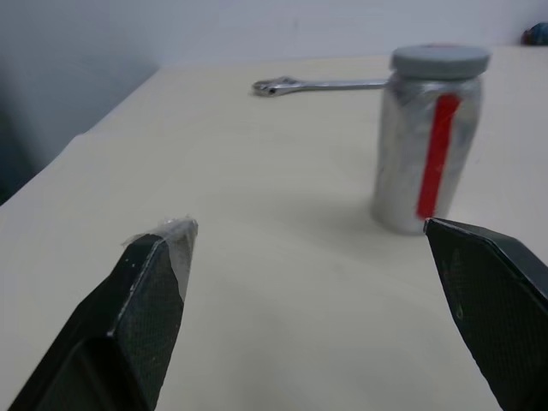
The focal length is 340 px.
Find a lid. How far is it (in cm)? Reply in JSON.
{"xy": [434, 62], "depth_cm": 16.1}
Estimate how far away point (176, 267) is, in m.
0.083
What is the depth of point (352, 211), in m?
0.227
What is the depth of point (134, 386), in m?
0.061
